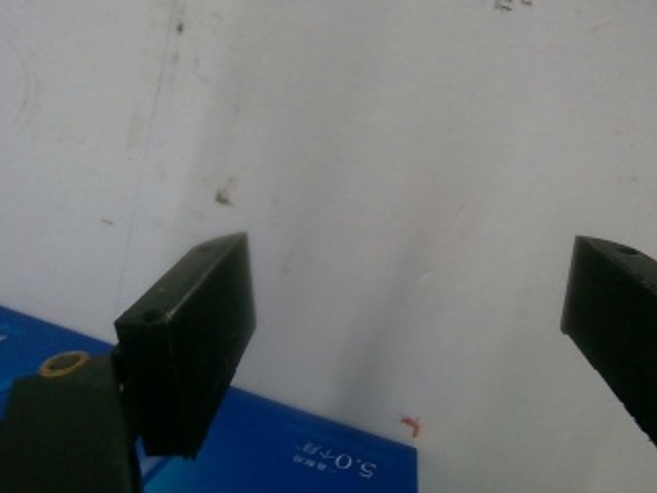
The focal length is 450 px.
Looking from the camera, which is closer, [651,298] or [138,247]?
[651,298]

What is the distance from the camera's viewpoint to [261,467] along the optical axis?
0.554ft

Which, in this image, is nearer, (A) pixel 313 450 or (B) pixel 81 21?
(A) pixel 313 450

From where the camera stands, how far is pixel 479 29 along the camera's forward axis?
0.177 m

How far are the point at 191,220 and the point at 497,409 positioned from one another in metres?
0.165

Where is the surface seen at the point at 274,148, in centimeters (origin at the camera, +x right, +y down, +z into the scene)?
(-2.3, -4.3, 19.9)

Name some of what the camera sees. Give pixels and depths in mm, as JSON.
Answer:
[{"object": "bare white sheet", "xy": [423, 155], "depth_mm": 188}]

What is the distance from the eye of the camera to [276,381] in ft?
0.704

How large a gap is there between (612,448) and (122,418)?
8.49 inches

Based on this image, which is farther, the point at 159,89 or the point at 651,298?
the point at 159,89

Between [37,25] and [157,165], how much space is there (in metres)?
0.081

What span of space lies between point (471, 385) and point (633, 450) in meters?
0.080

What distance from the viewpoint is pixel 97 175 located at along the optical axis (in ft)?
0.707

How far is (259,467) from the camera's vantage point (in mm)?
169

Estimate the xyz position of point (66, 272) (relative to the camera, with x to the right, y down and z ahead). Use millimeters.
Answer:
(-126, 12, 225)

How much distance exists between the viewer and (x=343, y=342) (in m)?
0.206

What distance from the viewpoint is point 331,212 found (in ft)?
0.652

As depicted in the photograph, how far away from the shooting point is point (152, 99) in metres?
0.206
